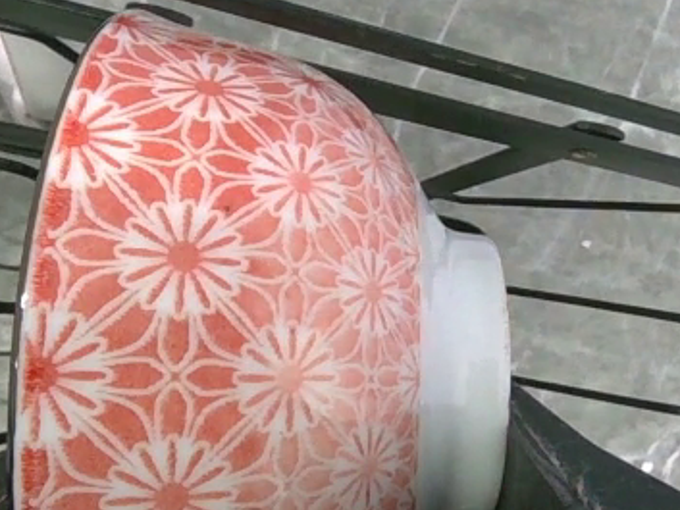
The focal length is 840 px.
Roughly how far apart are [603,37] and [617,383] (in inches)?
7.72

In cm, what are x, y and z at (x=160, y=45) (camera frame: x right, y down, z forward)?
(-2.4, -2.8, 11.2)

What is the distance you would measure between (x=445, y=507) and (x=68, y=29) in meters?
0.11

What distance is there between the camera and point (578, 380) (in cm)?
46.2

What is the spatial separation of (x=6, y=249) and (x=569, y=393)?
0.30 metres

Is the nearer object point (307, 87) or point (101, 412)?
point (101, 412)

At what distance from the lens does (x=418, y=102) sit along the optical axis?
0.569ft

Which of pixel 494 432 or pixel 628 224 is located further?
pixel 628 224

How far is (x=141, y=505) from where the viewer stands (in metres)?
0.09

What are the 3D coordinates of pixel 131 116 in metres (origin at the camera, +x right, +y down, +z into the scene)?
(-0.025, -0.017, 0.101)

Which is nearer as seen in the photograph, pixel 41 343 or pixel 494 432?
pixel 41 343

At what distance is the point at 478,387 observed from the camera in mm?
112

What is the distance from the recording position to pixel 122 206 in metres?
0.10

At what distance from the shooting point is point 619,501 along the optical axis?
84 mm

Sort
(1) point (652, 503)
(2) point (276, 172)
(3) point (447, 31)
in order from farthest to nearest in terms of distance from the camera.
1. (3) point (447, 31)
2. (2) point (276, 172)
3. (1) point (652, 503)

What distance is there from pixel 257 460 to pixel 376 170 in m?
0.04

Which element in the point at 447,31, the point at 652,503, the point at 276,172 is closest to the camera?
the point at 652,503

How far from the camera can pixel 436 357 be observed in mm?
110

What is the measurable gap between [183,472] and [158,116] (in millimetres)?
42

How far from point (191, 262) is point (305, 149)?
0.02 metres

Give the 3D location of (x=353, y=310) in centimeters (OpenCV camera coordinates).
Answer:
(0.2, 0.7, 10.1)

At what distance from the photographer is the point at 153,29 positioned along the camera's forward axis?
0.11 m

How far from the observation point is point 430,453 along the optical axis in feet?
0.35
